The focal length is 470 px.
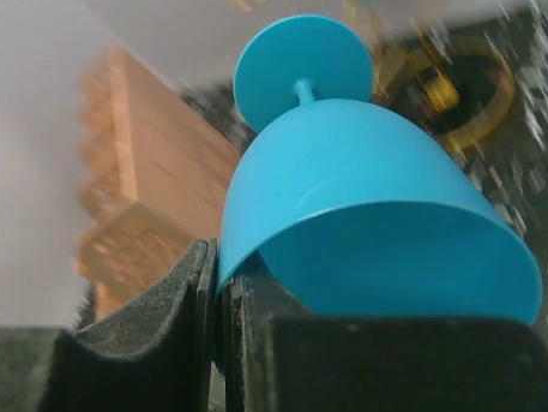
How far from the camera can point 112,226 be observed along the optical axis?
0.406 metres

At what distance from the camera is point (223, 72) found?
0.900 m

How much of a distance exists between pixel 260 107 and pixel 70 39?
79.8 cm

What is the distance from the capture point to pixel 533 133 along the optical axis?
1.560 feet

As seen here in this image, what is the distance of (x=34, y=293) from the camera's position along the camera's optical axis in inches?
33.19

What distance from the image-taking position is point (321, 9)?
758 mm

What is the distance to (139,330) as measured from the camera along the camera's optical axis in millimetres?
74

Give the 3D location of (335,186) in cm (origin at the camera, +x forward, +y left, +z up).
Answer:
(10.7, -1.4, 0.4)

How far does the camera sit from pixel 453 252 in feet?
0.442

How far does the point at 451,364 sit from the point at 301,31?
0.226 metres

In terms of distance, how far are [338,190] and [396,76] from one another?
0.535 meters

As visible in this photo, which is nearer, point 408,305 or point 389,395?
point 389,395

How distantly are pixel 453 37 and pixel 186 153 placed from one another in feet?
1.174

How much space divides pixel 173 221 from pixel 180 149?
16.4 cm

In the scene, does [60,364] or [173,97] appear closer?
[60,364]

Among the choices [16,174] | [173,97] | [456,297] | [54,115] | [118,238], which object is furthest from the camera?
[54,115]

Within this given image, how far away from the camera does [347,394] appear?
0.103 feet

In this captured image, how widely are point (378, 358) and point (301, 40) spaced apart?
0.226m

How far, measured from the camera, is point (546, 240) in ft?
1.405

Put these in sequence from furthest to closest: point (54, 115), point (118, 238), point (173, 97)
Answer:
point (54, 115) → point (173, 97) → point (118, 238)

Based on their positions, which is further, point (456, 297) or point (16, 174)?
point (16, 174)

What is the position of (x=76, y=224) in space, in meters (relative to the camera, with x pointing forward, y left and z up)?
(0.903, 0.389, -0.035)

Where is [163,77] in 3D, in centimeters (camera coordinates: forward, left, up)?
(103.4, 24.7, 28.7)
